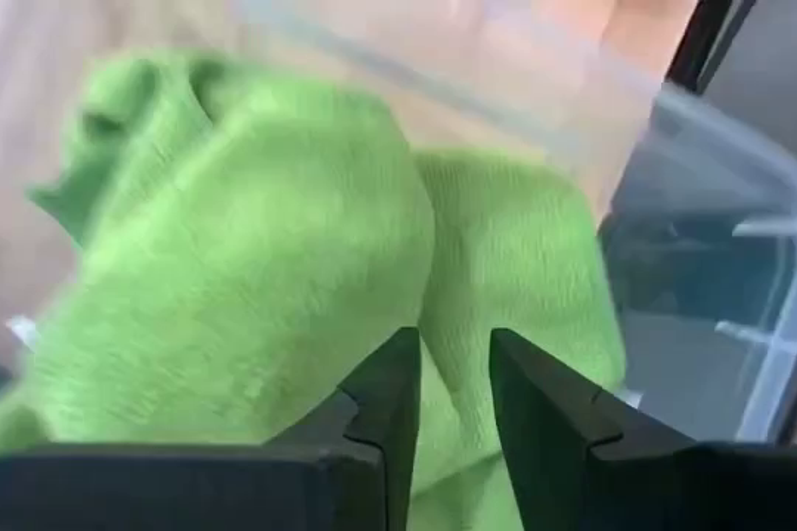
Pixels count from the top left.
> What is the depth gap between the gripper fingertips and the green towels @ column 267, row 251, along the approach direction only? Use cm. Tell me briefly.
Close to 1.5 cm.
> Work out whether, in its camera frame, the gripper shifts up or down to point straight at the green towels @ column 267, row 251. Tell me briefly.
Up, as the camera sees it.
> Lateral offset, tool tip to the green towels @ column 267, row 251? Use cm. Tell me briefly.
Best guess: 4.7 cm to the left.
